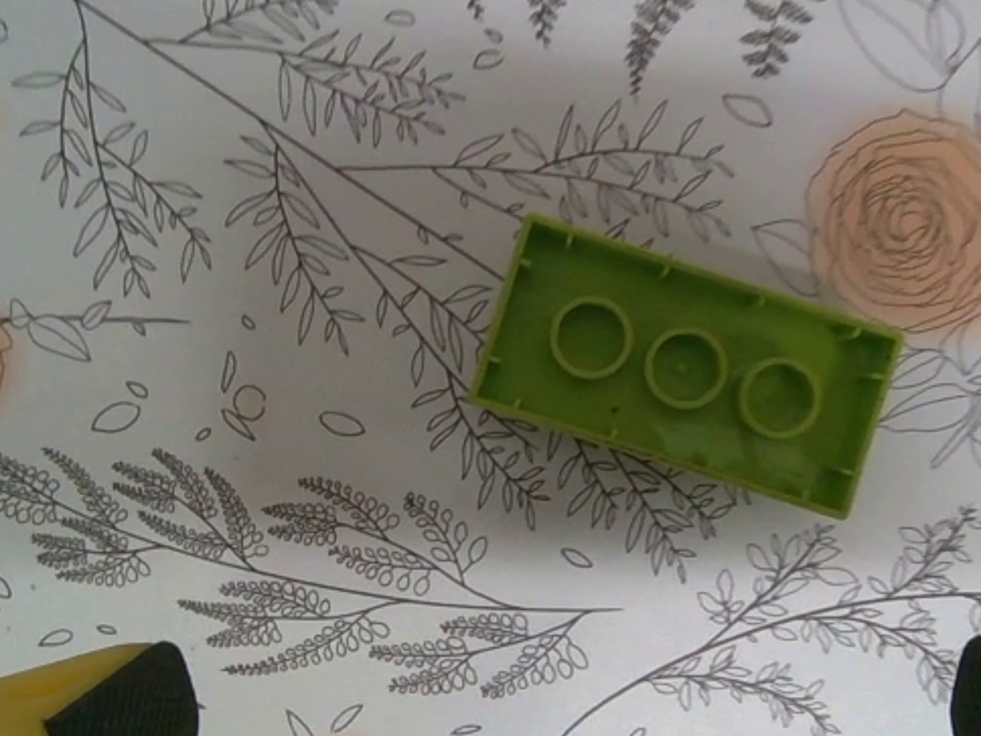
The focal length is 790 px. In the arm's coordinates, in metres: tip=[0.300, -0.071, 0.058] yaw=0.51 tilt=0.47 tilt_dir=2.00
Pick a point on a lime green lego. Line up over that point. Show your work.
Lime green lego: at (625, 347)
Spot straight below the gripper: (561, 588)
Offset right in the image ≈ 0.010 m
Offset up in the image ≈ 0.041 m
Image right, in the arm's axes = (cos(yaw), sin(yaw)) = (cos(0.51), sin(0.51)) = (0.873, 0.488)
Image up, in the arm's axes = (-sin(yaw), cos(yaw)) = (-0.488, 0.873)
Move = offset right × image right + offset up × image up = 0.010 × (0.873, 0.488) + 0.041 × (-0.488, 0.873) = (-0.011, 0.041) m
Target = tip + move = (0.300, -0.071) + (-0.011, 0.041) = (0.289, -0.030) m
Distance to move = √((-0.011)² + 0.041²) = 0.042 m
Lined up to begin with (within 0.02 m)? 0.042 ≥ 0.02, so no
